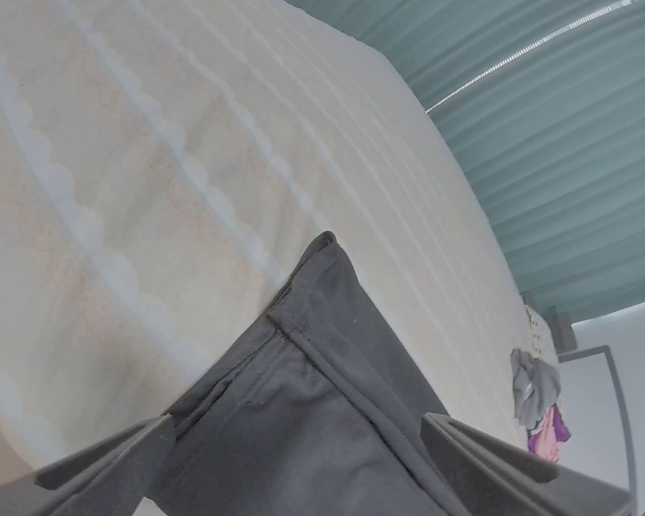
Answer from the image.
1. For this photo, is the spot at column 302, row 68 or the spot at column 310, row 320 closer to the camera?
spot at column 310, row 320
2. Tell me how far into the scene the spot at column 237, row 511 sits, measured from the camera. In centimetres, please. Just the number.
9.3
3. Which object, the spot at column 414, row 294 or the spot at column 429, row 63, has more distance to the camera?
spot at column 429, row 63
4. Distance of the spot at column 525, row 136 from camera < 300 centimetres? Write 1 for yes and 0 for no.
1
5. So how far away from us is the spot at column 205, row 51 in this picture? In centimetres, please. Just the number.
21.5
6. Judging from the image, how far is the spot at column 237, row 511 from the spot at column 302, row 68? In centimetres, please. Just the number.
47.1
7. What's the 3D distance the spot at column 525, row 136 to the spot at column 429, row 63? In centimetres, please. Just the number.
63.2
